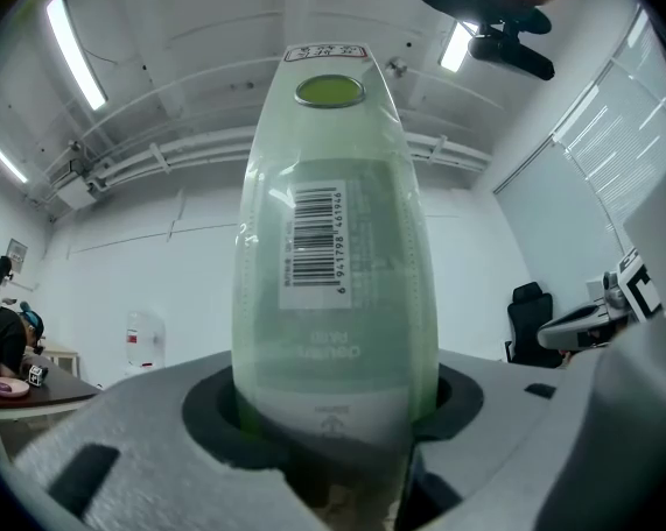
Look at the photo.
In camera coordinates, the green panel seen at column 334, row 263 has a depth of 0.07 metres.
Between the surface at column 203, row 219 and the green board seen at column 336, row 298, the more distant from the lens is the surface at column 203, row 219.
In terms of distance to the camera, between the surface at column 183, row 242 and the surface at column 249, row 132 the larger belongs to the surface at column 183, row 242.
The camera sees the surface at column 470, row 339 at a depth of 1.36 metres.
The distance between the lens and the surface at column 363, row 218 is 0.07 metres.
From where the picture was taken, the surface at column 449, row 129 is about 1.76 metres away.
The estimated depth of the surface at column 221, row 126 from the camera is 1.59 metres.
